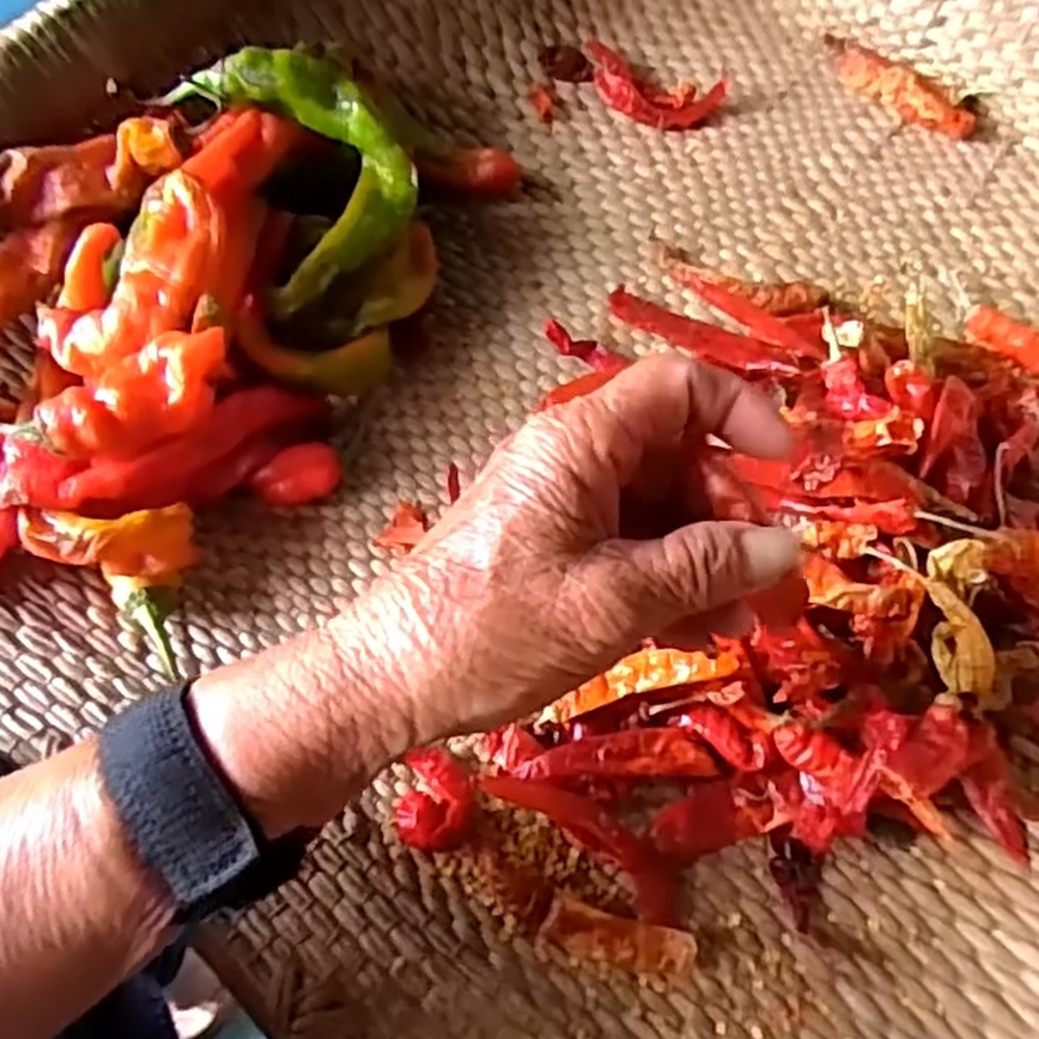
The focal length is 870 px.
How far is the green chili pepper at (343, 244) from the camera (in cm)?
37.3
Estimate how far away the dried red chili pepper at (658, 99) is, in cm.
48.4
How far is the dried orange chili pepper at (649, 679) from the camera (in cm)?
32.2
